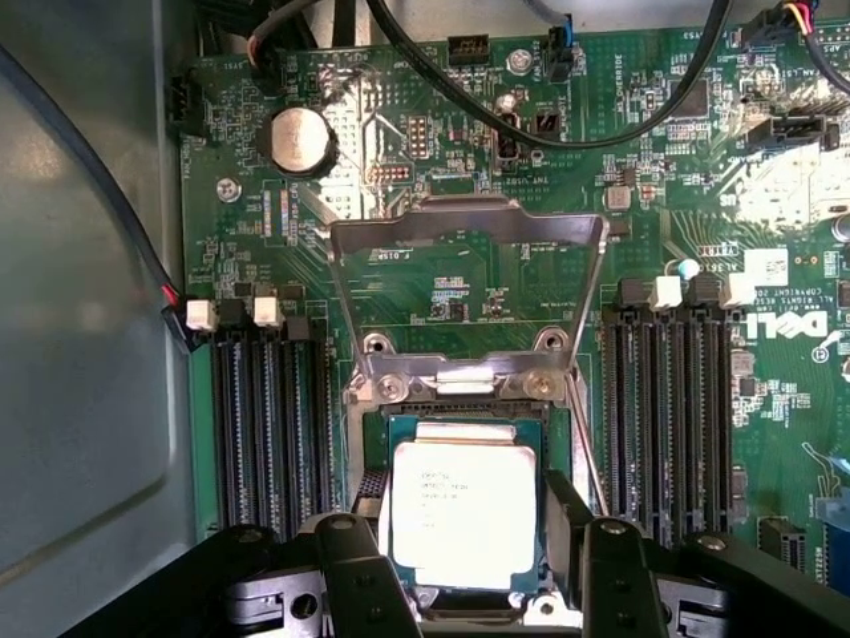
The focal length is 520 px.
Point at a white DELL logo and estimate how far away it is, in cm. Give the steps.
Pixel: (789, 324)
Edges: (747, 324), (828, 324)
Size in pixels = 828 − 747 = 81 px
Actual size ≈ 2.5 cm
Distance from the camera = focal length × actual size ÷ size in pixels = 520 × 2.5 ÷ 81 = 16.0 cm
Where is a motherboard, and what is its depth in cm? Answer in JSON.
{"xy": [733, 189], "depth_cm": 16.1}
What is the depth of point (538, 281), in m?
0.17
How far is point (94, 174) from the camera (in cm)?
13.2
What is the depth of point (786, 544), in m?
0.15
